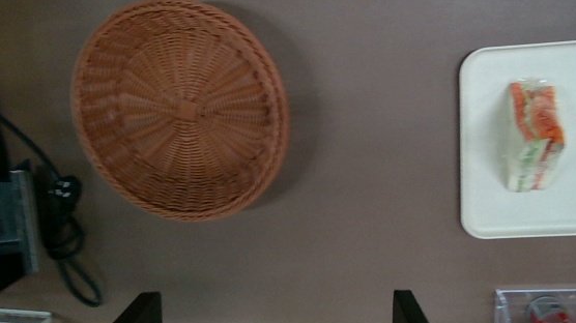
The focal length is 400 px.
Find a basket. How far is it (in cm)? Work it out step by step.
Pixel: (180, 100)
Opposite edges: (99, 27), (263, 190)
Apparent size = sqrt((263 - 99)^2 + (190 - 27)^2) = 231 px
True size: about 28.6 cm
Depth = focal length * true size / apparent size = 400 * 28.6 / 231 = 49.5 cm
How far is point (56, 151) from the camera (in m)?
0.603
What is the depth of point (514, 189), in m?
0.543
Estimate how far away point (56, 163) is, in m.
0.608
